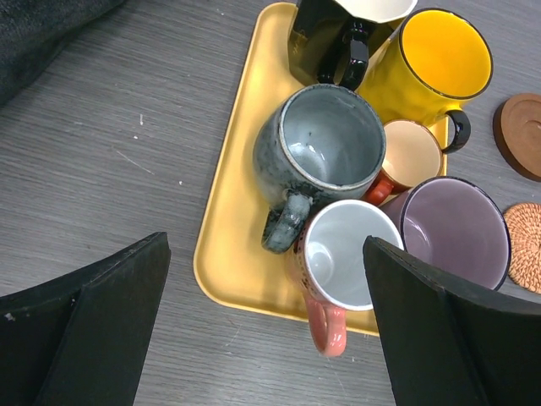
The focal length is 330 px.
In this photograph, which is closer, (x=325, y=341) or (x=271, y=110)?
(x=325, y=341)

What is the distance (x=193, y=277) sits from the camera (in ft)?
0.872

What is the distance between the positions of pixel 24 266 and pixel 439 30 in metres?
0.393

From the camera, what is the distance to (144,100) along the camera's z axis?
294 mm

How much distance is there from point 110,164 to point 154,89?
3.16 inches

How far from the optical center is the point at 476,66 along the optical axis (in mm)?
288

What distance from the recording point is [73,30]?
0.287 m

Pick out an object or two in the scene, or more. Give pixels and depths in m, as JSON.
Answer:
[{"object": "yellow tray", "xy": [221, 212], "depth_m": 0.283}]

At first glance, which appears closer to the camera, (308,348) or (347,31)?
(347,31)

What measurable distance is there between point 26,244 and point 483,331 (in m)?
0.287

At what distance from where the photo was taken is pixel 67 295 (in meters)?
0.078

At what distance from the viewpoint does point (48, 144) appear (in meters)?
0.266

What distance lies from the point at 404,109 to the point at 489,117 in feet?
0.547

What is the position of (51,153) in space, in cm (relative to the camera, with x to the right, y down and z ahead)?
(-17.6, -4.1, 26.5)

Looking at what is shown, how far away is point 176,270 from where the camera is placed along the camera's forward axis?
264 millimetres

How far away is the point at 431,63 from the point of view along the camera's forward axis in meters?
0.322

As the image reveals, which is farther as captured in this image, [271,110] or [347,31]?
[271,110]

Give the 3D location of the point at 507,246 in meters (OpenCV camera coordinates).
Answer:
(0.169, 0.031, 0.234)
